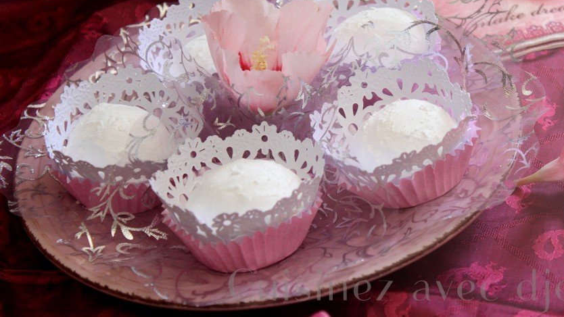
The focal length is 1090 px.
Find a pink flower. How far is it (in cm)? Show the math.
Position in the image: (266, 46)
Edges: (205, 30), (325, 61)
Apparent size = sqrt((325 - 205)^2 + (61 - 30)^2) = 124 px
Real size: about 6.2 cm
Depth = focal length * real size / apparent size = 1090 * 6.2 / 124 = 54.5 cm
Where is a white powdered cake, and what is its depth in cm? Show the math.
Position in the image: (241, 188)
Edges: (186, 203), (297, 175)
Apparent size = sqrt((297 - 186)^2 + (203 - 175)^2) = 114 px
Real size: about 5.1 cm
Depth = focal length * real size / apparent size = 1090 * 5.1 / 114 = 48.8 cm
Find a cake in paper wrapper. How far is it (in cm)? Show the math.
Position in the image: (254, 224)
Edges: (163, 217), (320, 180)
Apparent size = sqrt((320 - 163)^2 + (217 - 180)^2) = 161 px
Real size: about 7.3 cm
Depth = focal length * real size / apparent size = 1090 * 7.3 / 161 = 49.4 cm
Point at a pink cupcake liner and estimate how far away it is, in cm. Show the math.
Position in the image: (250, 245)
Edges: (191, 251), (307, 232)
Apparent size = sqrt((307 - 191)^2 + (251 - 232)^2) = 118 px
Real size: about 5.3 cm
Depth = focal length * real size / apparent size = 1090 * 5.3 / 118 = 49.0 cm
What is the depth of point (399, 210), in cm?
51.4
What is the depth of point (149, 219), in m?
0.532
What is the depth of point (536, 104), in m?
0.543
